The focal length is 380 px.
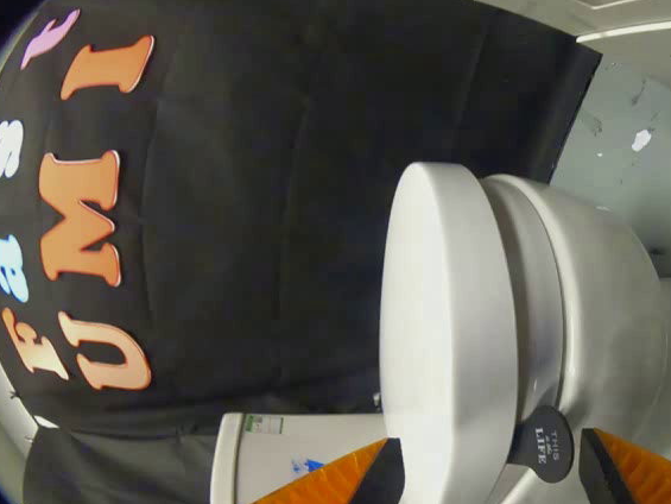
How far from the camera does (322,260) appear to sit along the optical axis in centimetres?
112.9

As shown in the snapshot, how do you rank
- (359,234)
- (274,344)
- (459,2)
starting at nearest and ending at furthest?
(459,2)
(359,234)
(274,344)

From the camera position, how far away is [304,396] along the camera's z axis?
4.666 ft

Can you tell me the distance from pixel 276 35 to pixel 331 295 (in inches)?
34.26

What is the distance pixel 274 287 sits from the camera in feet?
3.796

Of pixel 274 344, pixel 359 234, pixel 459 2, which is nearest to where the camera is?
pixel 459 2

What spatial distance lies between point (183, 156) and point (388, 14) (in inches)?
25.23

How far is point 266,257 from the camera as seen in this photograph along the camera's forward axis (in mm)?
1101

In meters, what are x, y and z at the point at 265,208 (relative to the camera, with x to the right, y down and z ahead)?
(-0.198, -0.132, 1.026)

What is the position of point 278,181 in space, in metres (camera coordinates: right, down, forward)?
(-0.161, -0.208, 0.990)

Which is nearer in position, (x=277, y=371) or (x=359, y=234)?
(x=359, y=234)

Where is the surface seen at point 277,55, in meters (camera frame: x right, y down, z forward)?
(-0.199, -0.537, 0.817)

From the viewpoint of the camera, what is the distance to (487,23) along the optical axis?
0.783 metres

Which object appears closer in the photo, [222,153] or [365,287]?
[222,153]

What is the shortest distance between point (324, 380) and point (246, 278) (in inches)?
22.62

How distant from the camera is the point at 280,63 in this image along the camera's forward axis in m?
0.831

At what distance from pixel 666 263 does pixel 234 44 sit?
3.520 ft

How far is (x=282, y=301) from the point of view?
1.187 metres

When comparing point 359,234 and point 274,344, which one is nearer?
point 359,234

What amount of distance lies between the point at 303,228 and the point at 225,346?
0.554 metres

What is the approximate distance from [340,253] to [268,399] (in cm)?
75.4

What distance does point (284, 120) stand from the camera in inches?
35.70

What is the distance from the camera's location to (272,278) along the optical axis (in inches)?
44.89
